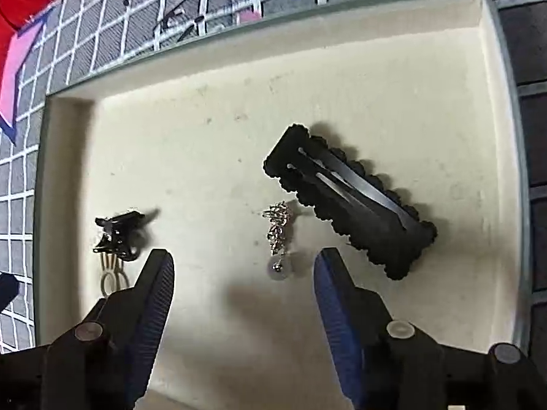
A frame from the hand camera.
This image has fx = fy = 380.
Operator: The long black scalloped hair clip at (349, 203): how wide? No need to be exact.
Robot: 3 cm
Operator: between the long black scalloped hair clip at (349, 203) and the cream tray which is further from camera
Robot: the long black scalloped hair clip
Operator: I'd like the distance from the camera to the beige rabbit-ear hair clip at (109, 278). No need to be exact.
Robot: 24 cm
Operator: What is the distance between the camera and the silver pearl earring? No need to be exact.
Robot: 17 cm
